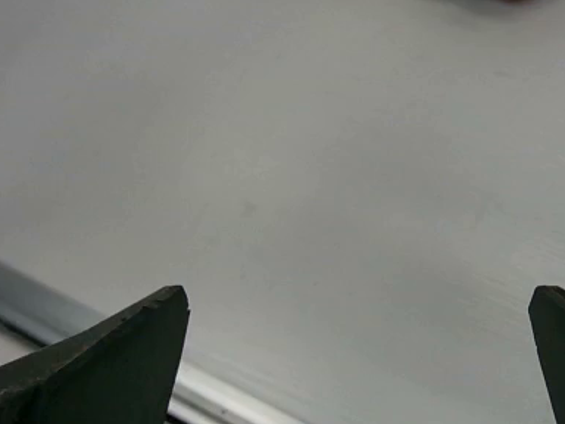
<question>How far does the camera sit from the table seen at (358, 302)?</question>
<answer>15.0 inches</answer>
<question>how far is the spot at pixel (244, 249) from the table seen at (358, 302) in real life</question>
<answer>3.6 inches</answer>
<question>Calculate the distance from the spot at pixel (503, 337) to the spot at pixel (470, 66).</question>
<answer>7.5 inches</answer>
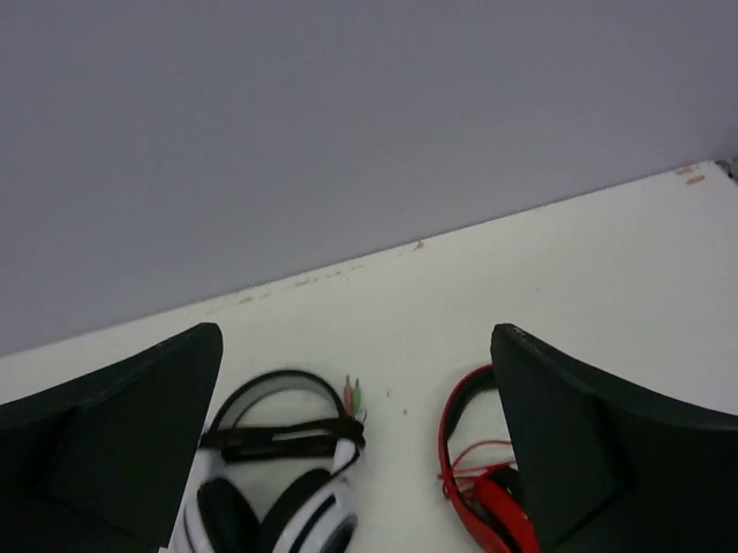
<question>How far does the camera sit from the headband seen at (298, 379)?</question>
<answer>18.6 inches</answer>
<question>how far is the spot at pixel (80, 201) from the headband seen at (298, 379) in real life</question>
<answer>10.2 inches</answer>
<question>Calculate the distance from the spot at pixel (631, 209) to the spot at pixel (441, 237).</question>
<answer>9.8 inches</answer>
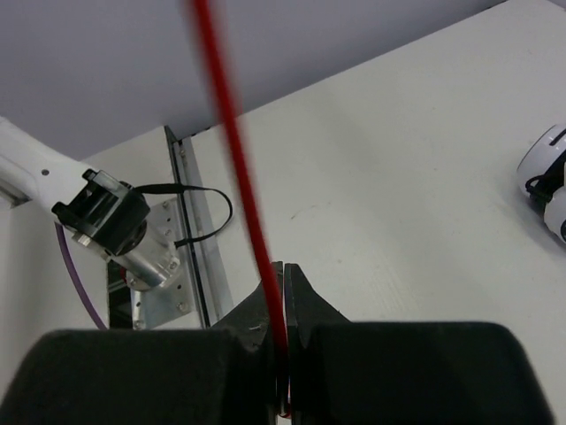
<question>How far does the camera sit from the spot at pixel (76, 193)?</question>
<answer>14.1 inches</answer>
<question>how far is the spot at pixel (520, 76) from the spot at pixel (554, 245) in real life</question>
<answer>11.9 inches</answer>
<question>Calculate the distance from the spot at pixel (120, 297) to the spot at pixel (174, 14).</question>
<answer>16.8 inches</answer>
